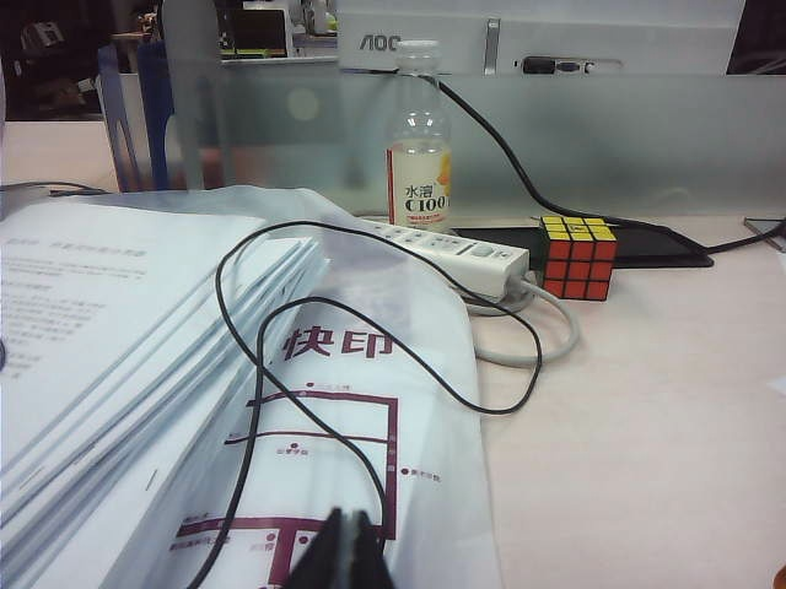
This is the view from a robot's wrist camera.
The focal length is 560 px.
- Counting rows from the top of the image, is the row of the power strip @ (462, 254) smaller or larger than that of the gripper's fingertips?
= smaller
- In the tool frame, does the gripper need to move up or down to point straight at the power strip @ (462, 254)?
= down
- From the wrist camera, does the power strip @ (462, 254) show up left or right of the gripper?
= right
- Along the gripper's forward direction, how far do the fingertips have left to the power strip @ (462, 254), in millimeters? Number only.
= 372
